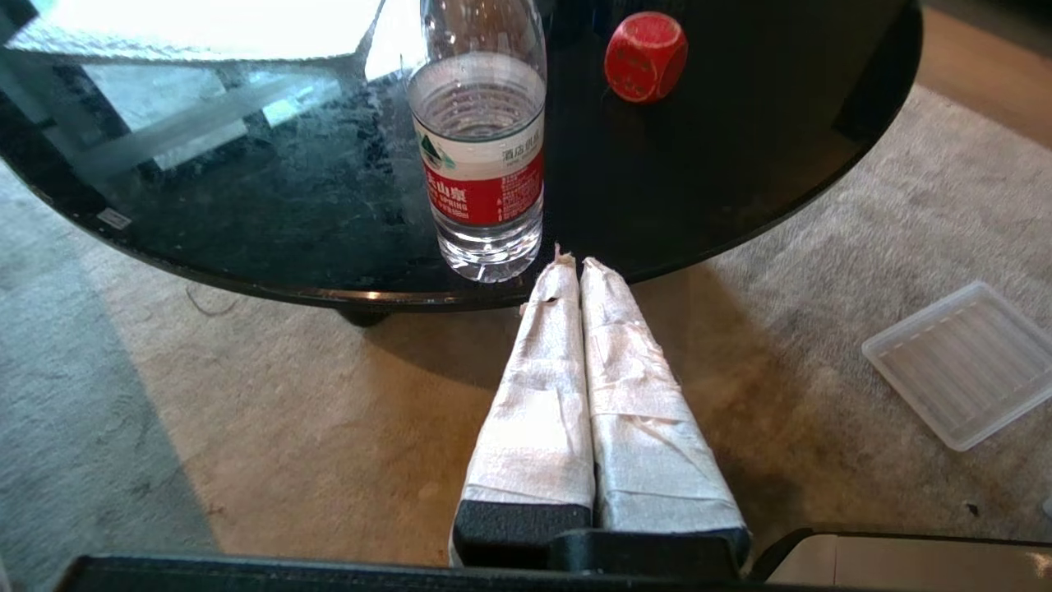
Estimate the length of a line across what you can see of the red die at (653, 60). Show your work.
Actual span: about 6.2 cm
Edge pixels: (610, 40), (680, 74)
Apparent span = sqrt((680 - 610)^2 + (74 - 40)^2) = 78 px
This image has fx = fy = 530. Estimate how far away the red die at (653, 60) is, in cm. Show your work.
Distance = focal length * actual span / apparent span = 530 * 6.2 / 78 = 42.1 cm
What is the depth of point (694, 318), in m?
0.84
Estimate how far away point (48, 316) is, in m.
0.84
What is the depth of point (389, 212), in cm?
37.0
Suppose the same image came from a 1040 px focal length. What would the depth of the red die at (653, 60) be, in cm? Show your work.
Distance = focal length * actual span / apparent span = 1040 * 6.2 / 78 = 82.7 cm
